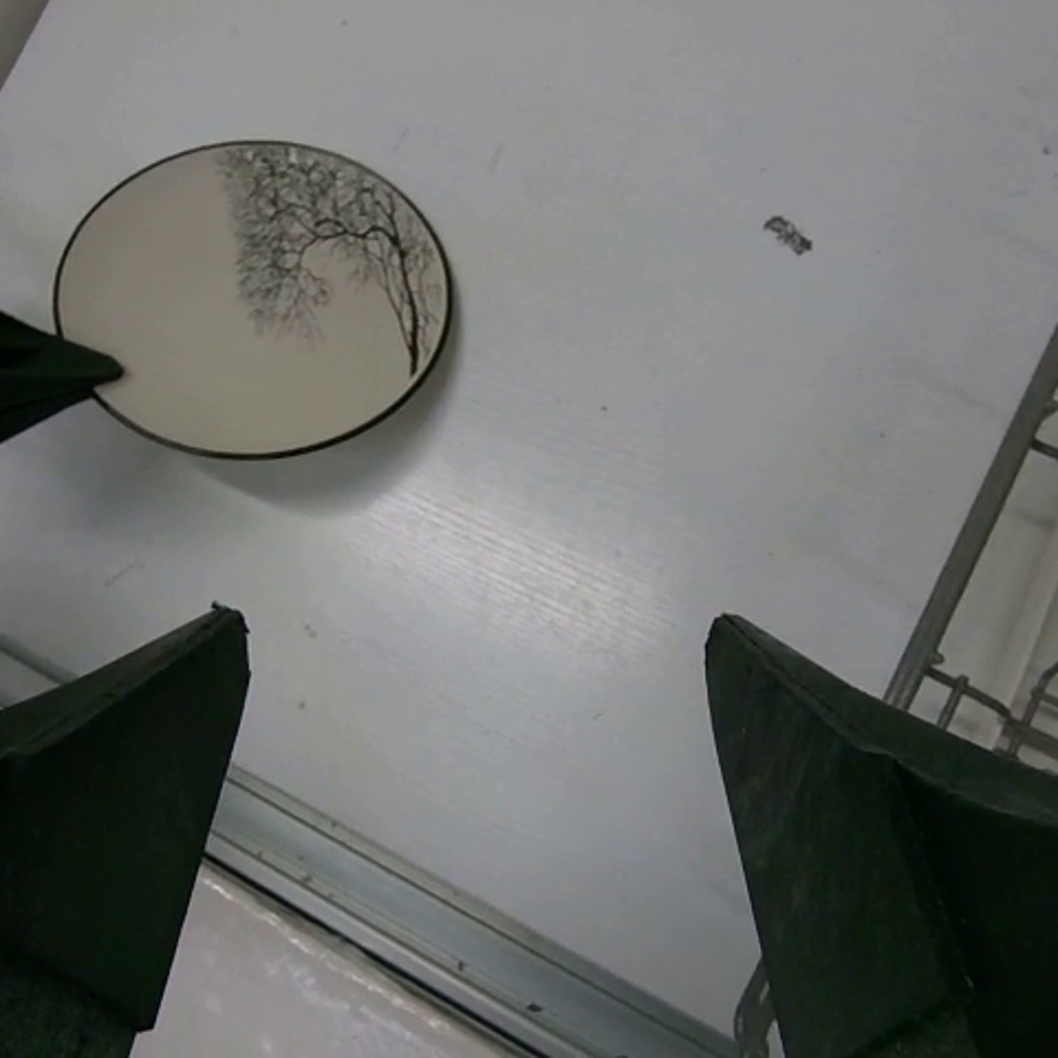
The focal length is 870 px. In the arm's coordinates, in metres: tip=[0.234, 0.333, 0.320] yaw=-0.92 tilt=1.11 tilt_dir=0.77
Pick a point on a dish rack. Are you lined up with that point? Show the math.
Dish rack: at (1048, 651)
Where the gripper would land if lowered vertically: (640, 694)
Error right in the picture ≈ 0.175 m
Error up in the picture ≈ 0.015 m
Picture right, in the arm's axes = (cos(yaw), sin(yaw)) = (cos(-0.92), sin(-0.92)) = (0.606, -0.796)
Picture up, in the arm's axes = (-sin(yaw), cos(yaw)) = (0.796, 0.606)
Move = error right × picture right + error up × picture up = 0.175 × (0.606, -0.796) + 0.015 × (0.796, 0.606) = (0.118, -0.130) m
New position = tip + move = (0.234, 0.333) + (0.118, -0.130) = (0.352, 0.203) m
Length of the move = √(0.118² + (-0.130)²) = 0.176 m
Lined up (within 0.02 m)? 0.176 ≥ 0.02, so no
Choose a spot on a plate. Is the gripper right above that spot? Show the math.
Plate: at (263, 285)
Where the gripper would land if lowered vertically: (640, 694)
Error right in the picture ≈ -0.206 m
Error up in the picture ≈ 0.232 m
Picture right, in the arm's axes = (cos(yaw), sin(yaw)) = (cos(-0.92), sin(-0.92)) = (0.606, -0.796)
Picture up, in the arm's axes = (-sin(yaw), cos(yaw)) = (0.796, 0.606)
Move = error right × picture right + error up × picture up = -0.206 × (0.606, -0.796) + 0.232 × (0.796, 0.606) = (0.060, 0.305) m
New position = tip + move = (0.234, 0.333) + (0.060, 0.305) = (0.294, 0.638) m
Length of the move = √(0.060² + 0.305²) = 0.311 m
Lined up (within 0.02 m)? 0.311 ≥ 0.02, so no
